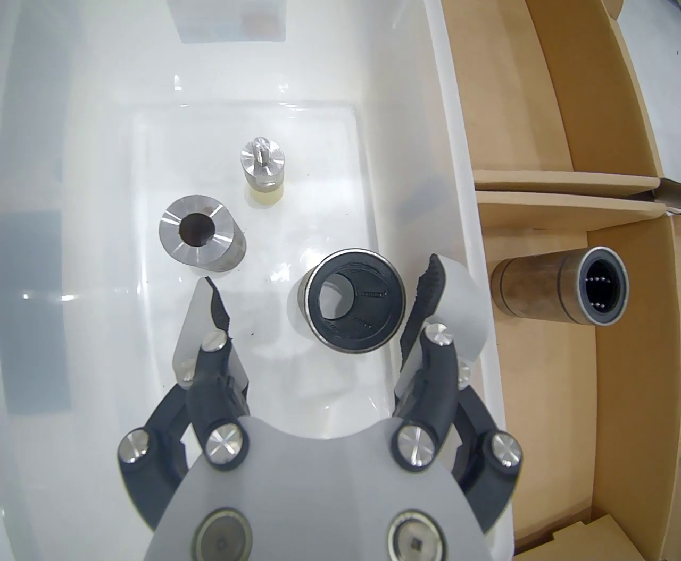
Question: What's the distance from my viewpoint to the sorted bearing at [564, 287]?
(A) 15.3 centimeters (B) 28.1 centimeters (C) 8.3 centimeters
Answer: (A) 15.3 centimeters

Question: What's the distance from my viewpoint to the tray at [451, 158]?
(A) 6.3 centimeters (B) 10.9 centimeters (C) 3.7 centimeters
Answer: (B) 10.9 centimeters

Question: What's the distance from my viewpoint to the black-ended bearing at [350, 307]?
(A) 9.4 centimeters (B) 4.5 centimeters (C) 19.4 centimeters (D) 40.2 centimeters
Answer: (C) 19.4 centimeters

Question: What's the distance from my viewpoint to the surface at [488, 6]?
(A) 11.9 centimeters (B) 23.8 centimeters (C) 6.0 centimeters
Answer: (B) 23.8 centimeters

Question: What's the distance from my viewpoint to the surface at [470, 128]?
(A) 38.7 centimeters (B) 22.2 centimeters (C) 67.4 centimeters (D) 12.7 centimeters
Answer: (B) 22.2 centimeters

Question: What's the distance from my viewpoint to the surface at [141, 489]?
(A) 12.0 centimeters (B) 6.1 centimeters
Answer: (B) 6.1 centimeters

